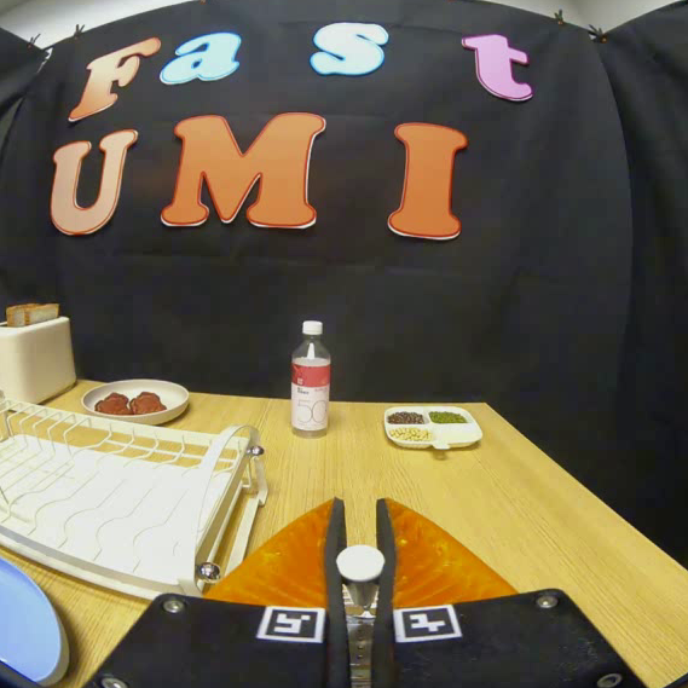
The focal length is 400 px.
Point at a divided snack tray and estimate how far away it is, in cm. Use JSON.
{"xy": [433, 426], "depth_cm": 58.7}
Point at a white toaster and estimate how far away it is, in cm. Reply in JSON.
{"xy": [25, 358], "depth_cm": 49.2}
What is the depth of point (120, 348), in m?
0.800
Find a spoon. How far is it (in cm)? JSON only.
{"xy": [359, 564], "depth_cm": 9.6}
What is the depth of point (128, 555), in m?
0.245
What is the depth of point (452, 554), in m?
0.097
